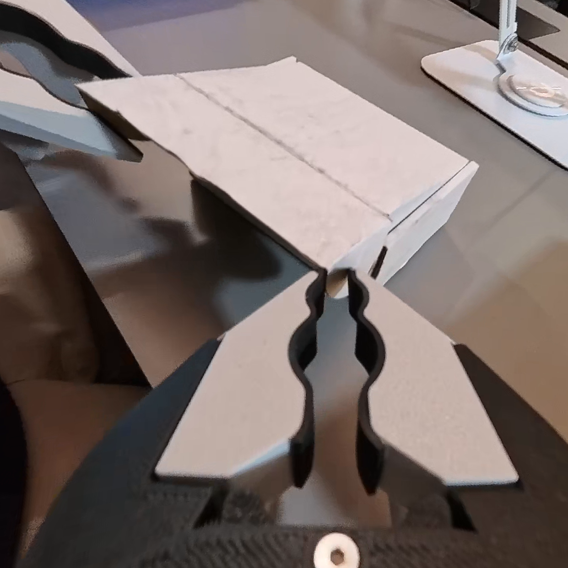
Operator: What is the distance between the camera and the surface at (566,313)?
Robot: About 218 millimeters
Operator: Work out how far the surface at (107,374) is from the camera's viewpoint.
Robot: About 329 millimeters
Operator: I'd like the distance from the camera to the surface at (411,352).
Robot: About 86 millimeters
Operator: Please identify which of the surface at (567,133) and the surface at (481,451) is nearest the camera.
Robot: The surface at (481,451)
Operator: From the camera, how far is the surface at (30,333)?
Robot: About 302 millimeters
